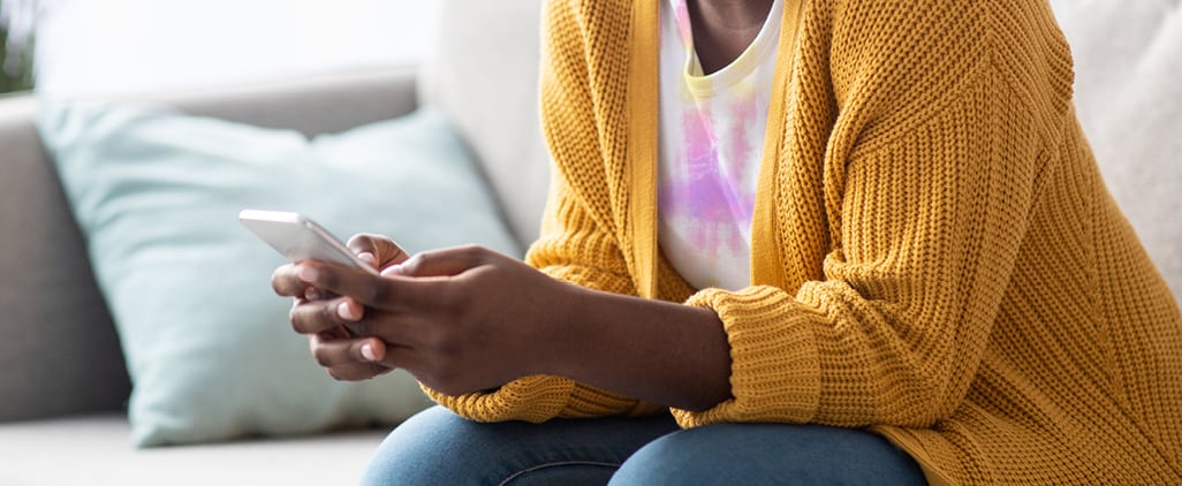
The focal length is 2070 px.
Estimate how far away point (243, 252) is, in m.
2.04
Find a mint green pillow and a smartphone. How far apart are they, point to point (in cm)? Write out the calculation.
Mint green pillow: pixel (227, 272), depth ≈ 202.5 cm
Smartphone: pixel (300, 237), depth ≈ 127.3 cm
Difference across the image ≈ 17.9 cm
Depth difference = 202.5 - 127.3 = 75.2 cm
Total distance = √(difference across the image² + depth difference²) = √(17.9² + 75.2²) = 77.3 cm
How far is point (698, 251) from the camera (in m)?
1.60
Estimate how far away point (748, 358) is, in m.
1.34
